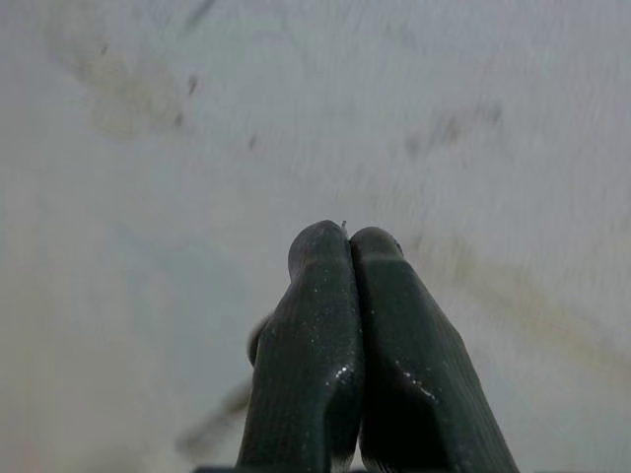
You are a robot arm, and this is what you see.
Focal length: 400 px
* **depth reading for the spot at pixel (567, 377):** 24.3cm
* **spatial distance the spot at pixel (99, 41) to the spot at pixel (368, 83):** 19.7cm
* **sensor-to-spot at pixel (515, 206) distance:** 22.1cm
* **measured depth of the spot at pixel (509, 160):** 21.4cm
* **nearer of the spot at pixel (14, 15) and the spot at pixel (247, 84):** The spot at pixel (247, 84)
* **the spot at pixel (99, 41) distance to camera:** 27.9cm
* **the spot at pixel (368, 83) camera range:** 22.5cm
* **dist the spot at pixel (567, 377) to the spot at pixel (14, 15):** 45.8cm
